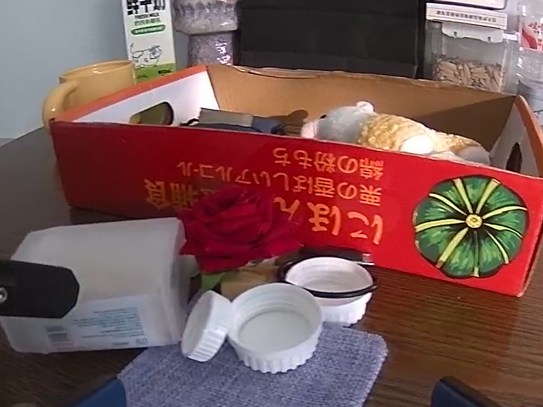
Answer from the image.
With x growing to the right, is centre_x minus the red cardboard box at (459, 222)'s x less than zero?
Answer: yes
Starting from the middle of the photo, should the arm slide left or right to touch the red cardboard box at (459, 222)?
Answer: right
